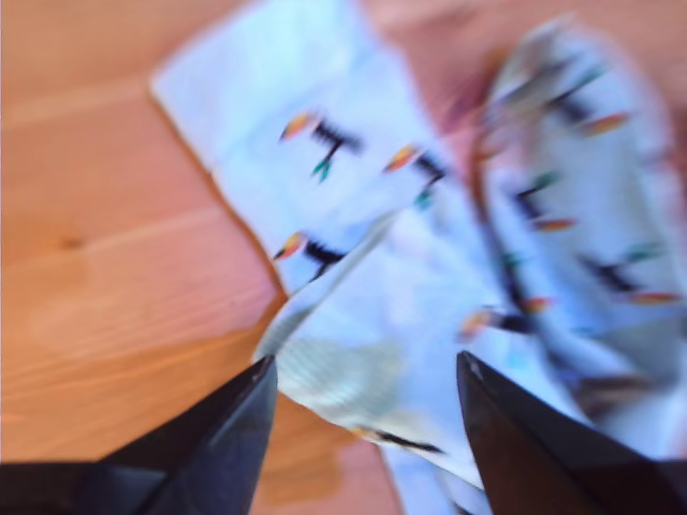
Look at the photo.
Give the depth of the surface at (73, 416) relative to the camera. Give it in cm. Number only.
16.6
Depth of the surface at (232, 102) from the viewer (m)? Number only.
0.173
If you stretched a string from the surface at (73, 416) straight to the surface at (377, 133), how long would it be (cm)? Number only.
14.8
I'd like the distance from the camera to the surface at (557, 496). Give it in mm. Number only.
80
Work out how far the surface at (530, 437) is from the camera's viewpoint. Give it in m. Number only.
0.088
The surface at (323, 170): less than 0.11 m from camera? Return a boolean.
false
